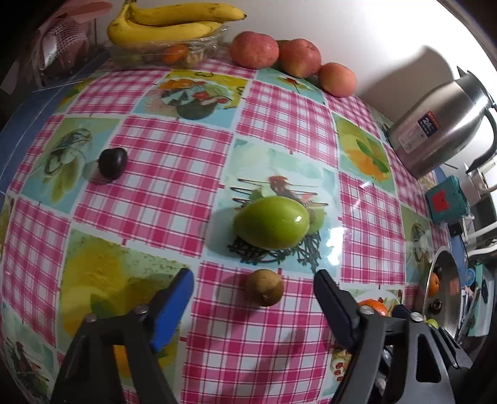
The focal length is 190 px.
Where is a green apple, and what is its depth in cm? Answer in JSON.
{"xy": [271, 222], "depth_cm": 12.1}
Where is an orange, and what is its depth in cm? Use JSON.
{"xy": [378, 305], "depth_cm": 12.4}
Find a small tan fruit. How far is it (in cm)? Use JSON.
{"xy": [264, 286], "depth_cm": 11.6}
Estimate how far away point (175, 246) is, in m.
0.131
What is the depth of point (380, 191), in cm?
21.1
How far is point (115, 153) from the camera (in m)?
0.118
